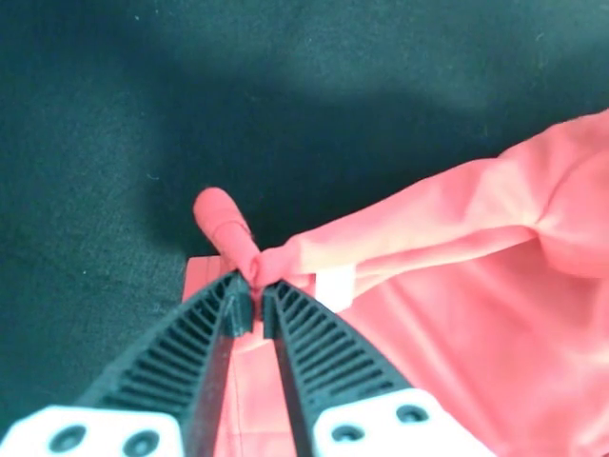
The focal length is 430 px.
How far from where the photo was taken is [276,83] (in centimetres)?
20.3

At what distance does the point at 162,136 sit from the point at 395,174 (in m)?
0.110

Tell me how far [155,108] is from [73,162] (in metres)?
0.049

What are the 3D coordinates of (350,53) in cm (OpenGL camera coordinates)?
(2.2, 8.3, -20.4)

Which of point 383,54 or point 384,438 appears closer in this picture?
point 384,438

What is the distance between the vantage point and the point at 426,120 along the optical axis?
197mm

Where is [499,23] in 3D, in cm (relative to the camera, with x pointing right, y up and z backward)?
(8.6, 9.1, -19.1)

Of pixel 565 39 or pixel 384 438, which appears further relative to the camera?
pixel 565 39

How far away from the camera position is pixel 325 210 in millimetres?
204

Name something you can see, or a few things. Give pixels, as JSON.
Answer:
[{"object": "small white label", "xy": [333, 286]}]

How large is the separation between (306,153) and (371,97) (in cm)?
4.0

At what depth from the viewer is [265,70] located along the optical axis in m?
0.202

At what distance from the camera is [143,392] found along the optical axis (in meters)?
0.079

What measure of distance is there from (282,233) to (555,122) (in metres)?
0.129

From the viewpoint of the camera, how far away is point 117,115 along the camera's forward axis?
0.200 m

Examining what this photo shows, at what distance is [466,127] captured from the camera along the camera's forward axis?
19.3 centimetres

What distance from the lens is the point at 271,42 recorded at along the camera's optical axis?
20.1cm
